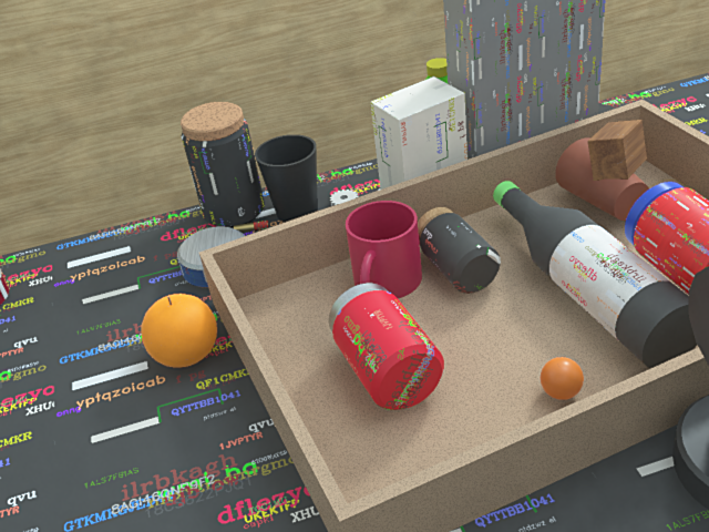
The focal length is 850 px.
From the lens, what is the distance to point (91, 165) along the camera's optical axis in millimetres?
1382

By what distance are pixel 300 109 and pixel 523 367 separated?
2.422ft

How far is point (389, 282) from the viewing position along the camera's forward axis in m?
0.936

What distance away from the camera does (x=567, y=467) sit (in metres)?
0.733

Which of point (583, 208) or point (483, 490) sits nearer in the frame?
point (483, 490)

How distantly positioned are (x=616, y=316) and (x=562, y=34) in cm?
38.4

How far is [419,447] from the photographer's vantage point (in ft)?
2.564

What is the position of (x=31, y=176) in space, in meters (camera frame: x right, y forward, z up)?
(-0.518, 1.363, 0.143)

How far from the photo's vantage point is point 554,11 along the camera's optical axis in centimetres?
99.6

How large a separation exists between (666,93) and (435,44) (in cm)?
39.0

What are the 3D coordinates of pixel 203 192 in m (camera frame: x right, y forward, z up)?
(-0.192, 1.080, 0.094)

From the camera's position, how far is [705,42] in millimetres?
1597

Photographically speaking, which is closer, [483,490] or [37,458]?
[483,490]

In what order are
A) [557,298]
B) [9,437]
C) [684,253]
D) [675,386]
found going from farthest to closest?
[557,298], [9,437], [684,253], [675,386]

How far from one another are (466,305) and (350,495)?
0.273 meters

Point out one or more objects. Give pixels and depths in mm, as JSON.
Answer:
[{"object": "bottle", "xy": [604, 278], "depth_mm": 835}, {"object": "jar", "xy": [671, 231], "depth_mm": 799}, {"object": "ball", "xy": [562, 378], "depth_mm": 782}, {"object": "cup", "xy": [293, 178], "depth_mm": 1049}]

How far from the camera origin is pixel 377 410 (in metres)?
0.823

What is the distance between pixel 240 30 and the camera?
1.327 m
